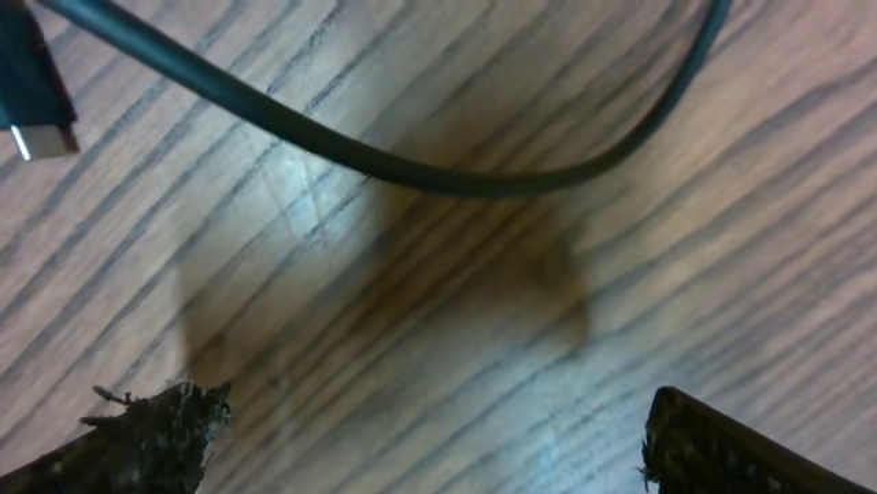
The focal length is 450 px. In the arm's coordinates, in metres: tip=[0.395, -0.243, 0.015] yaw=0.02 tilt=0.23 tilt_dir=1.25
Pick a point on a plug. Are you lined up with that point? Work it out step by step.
Plug: at (37, 115)
Going straight down, the gripper lands at: (428, 365)
Offset right in the image ~ -0.085 m
Offset up in the image ~ 0.061 m
Image right, in the arm's axes = (cos(yaw), sin(yaw)) = (cos(0.02), sin(0.02)) = (1.000, 0.020)
Image up, in the arm's axes = (-sin(yaw), cos(yaw)) = (-0.020, 1.000)
Move = offset right * image right + offset up * image up = -0.085 * (1.000, 0.020) + 0.061 * (-0.020, 1.000) = (-0.086, 0.059) m
Goal = tip + move = (0.395, -0.243) + (-0.086, 0.059) = (0.309, -0.184) m
Length of the move = sqrt((-0.086)**2 + 0.059**2) = 0.104 m
Lined up (within 0.02 m)? 0.104 >= 0.02, so no
